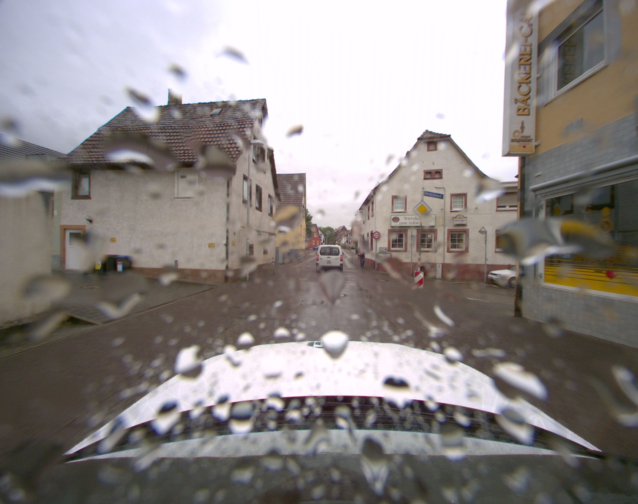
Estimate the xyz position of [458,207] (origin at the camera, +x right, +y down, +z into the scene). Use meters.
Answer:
(9.42, -2.94, 16.65)

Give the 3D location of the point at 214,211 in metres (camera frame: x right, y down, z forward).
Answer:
(-4.73, -1.66, 10.32)

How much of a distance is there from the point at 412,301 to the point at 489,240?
487 inches

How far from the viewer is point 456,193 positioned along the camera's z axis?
16548 millimetres

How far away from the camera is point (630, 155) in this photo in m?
3.88

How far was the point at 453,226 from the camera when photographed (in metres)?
16.6

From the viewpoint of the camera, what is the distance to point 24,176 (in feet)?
13.6

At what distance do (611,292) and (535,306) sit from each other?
4.85 feet

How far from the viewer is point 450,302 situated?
23.1 ft

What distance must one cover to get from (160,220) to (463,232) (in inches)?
709

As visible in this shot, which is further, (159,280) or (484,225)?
(484,225)

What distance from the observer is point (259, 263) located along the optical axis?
13890 millimetres

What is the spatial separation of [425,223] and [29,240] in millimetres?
17820

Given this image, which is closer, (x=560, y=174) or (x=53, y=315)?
(x=53, y=315)

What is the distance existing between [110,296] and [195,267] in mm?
3534

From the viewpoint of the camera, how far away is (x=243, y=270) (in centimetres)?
1141

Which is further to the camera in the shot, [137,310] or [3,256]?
[137,310]

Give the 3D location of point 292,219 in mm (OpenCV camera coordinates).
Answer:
(-3384, -3271, 25771)

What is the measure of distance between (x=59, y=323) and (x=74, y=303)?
5.71ft

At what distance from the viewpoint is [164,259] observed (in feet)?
34.8

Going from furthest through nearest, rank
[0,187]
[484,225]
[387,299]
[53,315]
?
[484,225] > [387,299] > [53,315] > [0,187]

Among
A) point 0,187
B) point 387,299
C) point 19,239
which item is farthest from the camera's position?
point 387,299

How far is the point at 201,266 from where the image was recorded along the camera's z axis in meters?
10.1
